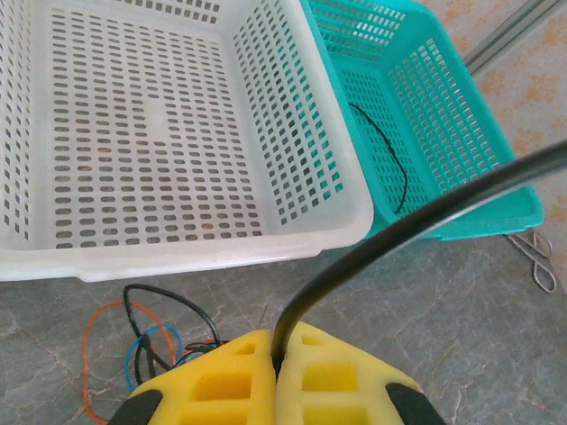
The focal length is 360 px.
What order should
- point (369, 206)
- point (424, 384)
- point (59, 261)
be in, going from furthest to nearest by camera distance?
point (424, 384) → point (369, 206) → point (59, 261)

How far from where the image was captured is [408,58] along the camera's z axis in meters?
0.535

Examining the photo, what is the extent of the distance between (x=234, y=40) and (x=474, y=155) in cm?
33.3

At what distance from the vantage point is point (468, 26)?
0.651m

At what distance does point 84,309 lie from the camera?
250 mm

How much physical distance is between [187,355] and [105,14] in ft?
1.143

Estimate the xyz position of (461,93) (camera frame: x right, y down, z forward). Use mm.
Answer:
(238, -160, 476)

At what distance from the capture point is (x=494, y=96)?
709mm

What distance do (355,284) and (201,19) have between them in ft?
1.147

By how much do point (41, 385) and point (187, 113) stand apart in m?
0.259

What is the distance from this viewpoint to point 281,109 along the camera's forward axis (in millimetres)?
350

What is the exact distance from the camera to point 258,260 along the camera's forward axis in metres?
0.213

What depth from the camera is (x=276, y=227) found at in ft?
1.117

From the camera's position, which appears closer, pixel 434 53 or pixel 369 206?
pixel 369 206

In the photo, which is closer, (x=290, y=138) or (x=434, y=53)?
(x=290, y=138)

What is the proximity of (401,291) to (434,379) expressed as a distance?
93mm

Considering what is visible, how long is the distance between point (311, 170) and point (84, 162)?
0.626 ft

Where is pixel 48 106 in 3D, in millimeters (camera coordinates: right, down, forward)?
(-198, -89, 293)

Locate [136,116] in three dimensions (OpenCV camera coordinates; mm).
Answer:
(-138, -90, 331)

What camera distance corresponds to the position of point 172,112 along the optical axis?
0.351 meters

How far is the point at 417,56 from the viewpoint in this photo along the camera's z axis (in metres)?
0.525

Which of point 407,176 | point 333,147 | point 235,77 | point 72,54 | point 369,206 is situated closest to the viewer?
point 369,206

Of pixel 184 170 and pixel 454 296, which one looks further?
pixel 454 296
